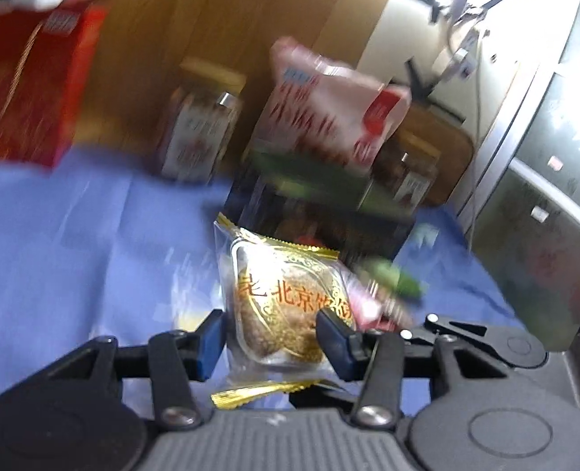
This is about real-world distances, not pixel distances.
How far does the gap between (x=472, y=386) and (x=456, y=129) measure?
2.286 feet

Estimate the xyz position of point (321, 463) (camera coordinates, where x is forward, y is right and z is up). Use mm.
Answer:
(48, 6, -40)

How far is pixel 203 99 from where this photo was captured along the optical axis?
37.3 cm

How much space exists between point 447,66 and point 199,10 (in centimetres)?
43.1

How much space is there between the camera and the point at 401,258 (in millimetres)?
491

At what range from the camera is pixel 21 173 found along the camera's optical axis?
271mm

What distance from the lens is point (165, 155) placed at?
0.39 meters

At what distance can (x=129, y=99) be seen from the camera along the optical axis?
41.2 centimetres

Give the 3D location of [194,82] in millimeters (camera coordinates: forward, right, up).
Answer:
(364, -115, 189)

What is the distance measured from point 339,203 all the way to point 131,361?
0.28 meters

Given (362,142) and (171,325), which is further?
(362,142)

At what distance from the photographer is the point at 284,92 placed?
44.2cm

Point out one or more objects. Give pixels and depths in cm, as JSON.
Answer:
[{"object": "pastry packet", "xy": [281, 303], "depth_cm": 14.8}, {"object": "pink bag", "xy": [335, 111], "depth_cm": 46.1}, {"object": "loose green packet", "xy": [396, 281], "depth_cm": 34.9}, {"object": "blue cloth", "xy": [23, 245], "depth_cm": 20.7}, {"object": "dark box", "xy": [268, 205], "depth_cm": 31.4}]

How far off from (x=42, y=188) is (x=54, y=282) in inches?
5.58

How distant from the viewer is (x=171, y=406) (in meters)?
0.06

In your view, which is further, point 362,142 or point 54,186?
point 362,142

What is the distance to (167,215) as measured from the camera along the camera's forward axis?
1.105ft

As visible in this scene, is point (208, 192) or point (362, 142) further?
point (362, 142)
